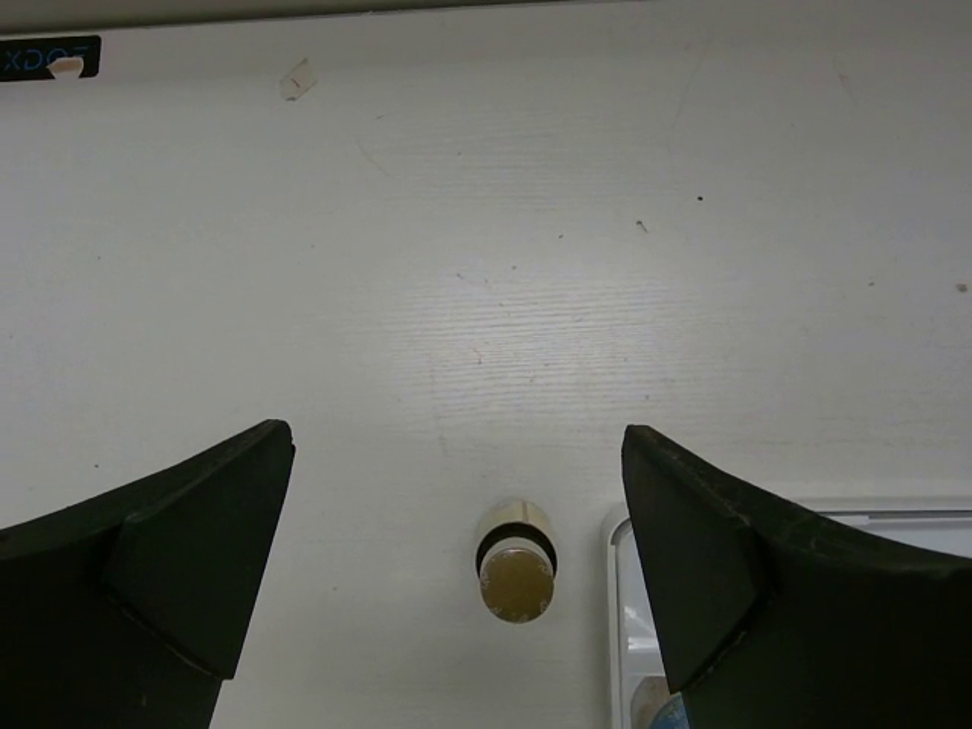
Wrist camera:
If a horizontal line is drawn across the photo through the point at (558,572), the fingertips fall above it.
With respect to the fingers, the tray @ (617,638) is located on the right.
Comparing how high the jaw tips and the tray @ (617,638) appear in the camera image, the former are higher.
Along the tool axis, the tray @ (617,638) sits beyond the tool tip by 10 mm.
